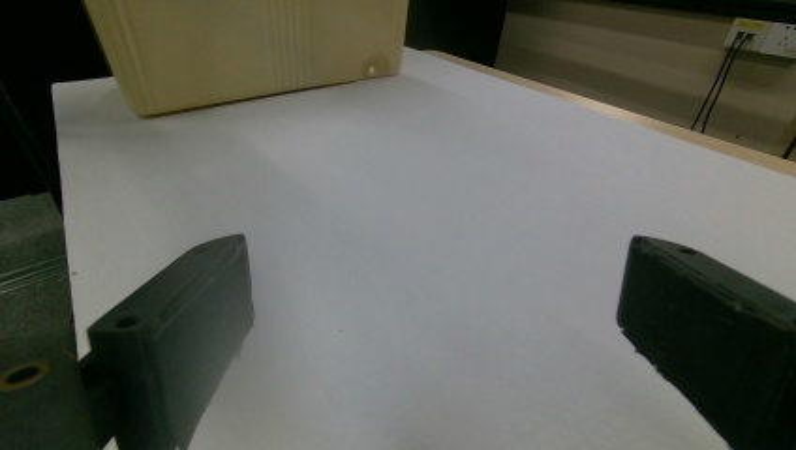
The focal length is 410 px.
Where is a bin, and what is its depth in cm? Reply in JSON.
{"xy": [254, 47], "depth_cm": 42.6}
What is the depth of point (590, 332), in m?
0.20
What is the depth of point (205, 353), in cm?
7.4
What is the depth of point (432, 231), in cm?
26.7
